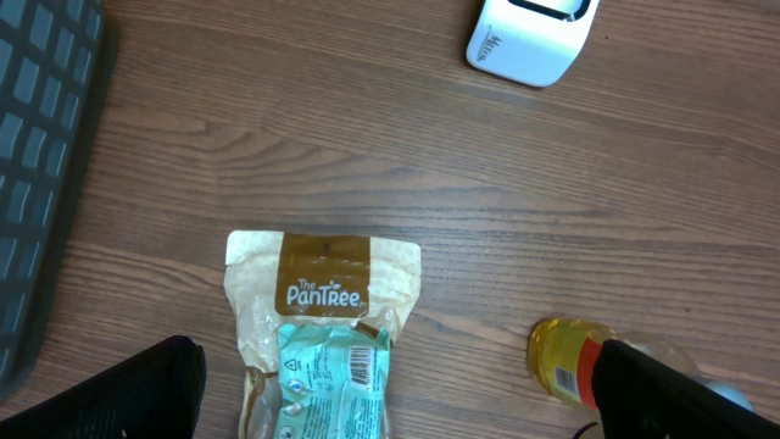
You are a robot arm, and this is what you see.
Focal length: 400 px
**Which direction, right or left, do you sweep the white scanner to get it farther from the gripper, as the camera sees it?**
right

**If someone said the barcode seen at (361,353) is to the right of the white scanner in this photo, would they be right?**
no

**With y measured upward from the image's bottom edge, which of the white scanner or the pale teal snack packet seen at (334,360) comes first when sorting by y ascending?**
the pale teal snack packet

